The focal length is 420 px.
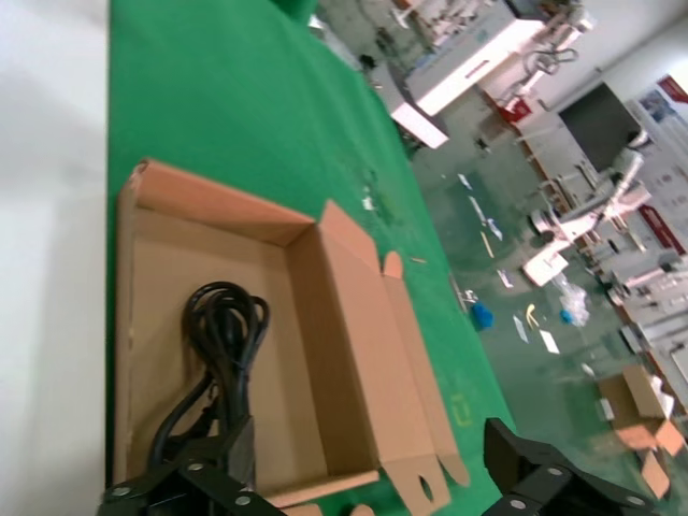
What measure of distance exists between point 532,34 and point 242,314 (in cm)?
310.1

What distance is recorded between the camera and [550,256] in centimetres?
374.7

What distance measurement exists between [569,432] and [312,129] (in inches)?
118.69

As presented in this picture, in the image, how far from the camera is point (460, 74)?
112.10 inches

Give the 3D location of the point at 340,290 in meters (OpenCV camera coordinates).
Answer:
(-0.006, 0.029, 0.412)

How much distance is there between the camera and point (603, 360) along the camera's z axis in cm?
442.5

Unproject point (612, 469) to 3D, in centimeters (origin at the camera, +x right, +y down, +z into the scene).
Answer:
(195.1, 152.9, 305.4)

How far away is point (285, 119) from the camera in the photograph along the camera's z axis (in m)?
0.60

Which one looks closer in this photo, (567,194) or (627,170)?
(627,170)

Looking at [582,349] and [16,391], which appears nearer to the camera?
[16,391]

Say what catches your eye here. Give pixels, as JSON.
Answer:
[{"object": "cord", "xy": [220, 333]}]

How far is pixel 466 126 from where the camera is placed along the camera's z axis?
5.32 metres

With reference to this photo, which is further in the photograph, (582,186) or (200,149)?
(582,186)

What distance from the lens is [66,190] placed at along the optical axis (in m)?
0.30

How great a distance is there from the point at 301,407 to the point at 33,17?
405 mm

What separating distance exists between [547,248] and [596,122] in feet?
13.79

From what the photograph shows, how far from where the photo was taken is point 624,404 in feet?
11.70

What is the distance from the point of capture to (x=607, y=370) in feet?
14.38
